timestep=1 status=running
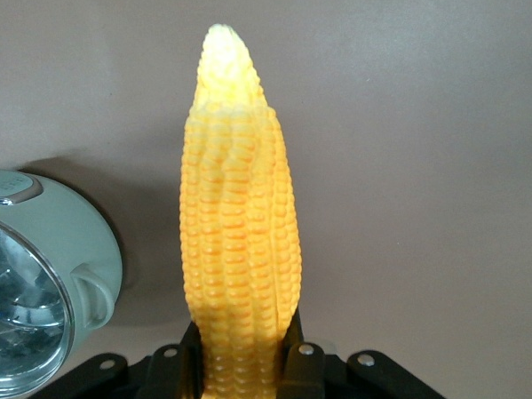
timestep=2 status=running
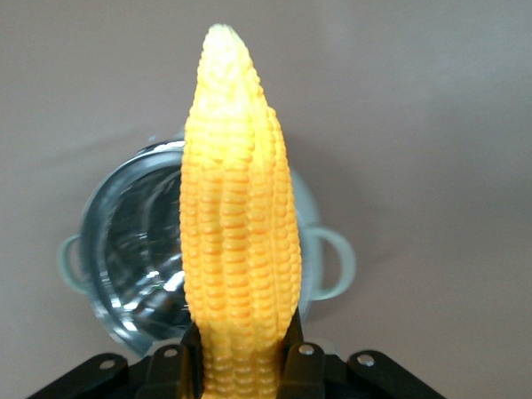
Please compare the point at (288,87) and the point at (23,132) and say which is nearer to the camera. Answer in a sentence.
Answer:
Of the point at (288,87) and the point at (23,132), nearest the camera position is the point at (288,87).
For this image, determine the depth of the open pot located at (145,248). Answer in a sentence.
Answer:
As far as I can tell, the open pot located at (145,248) is 16.5 in from the camera.
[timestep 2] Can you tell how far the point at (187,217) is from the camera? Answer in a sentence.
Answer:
The point at (187,217) sits 4.8 in from the camera.
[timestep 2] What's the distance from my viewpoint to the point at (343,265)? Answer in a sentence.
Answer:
Seen from the camera, the point at (343,265) lies at a depth of 12.8 in.
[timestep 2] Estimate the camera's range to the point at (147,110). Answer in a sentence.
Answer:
The distance between the lens and the point at (147,110) is 17.7 in.
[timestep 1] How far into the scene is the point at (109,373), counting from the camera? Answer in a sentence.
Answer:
The camera's distance to the point at (109,373) comes out to 4.1 in.
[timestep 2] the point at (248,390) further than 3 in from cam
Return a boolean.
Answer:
True
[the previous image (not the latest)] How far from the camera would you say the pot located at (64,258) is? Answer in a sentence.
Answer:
The camera sees the pot located at (64,258) at a depth of 14.4 in.
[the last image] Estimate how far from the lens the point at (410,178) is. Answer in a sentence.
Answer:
The point at (410,178) has a depth from the camera of 15.9 in.
